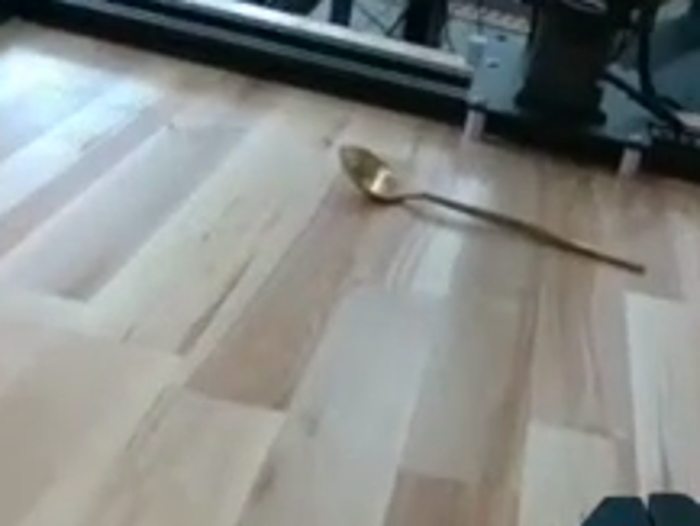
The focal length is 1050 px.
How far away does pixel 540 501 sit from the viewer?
0.36m

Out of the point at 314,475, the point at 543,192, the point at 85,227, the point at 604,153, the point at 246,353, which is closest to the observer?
the point at 314,475

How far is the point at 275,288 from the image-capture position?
475 mm

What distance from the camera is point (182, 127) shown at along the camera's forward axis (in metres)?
0.63

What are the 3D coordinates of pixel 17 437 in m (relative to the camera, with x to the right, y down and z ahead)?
(-0.104, 0.057, 0.358)

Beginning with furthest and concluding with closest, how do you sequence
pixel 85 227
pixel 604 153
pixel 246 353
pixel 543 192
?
pixel 604 153, pixel 543 192, pixel 85 227, pixel 246 353

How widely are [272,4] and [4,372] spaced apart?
1534mm

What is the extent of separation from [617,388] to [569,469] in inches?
2.75

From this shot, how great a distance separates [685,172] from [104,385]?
0.45 metres

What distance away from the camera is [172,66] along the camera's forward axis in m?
0.73

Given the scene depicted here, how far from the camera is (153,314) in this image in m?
0.44

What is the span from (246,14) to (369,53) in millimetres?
97

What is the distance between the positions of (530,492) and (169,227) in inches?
9.04

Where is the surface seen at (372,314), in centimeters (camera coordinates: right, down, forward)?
(1.1, 2.3, 46.6)

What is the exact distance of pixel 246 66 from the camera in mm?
744

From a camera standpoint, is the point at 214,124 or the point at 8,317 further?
the point at 214,124

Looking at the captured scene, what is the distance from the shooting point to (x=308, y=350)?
0.43 meters

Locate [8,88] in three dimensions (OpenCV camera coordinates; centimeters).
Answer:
(-18.4, -9.4, 63.9)

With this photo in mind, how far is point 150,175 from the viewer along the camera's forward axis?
0.56 m

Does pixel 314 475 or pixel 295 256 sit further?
pixel 295 256

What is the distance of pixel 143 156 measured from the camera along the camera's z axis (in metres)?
0.58

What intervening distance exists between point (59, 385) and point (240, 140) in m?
0.27

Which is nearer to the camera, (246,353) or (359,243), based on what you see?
(246,353)
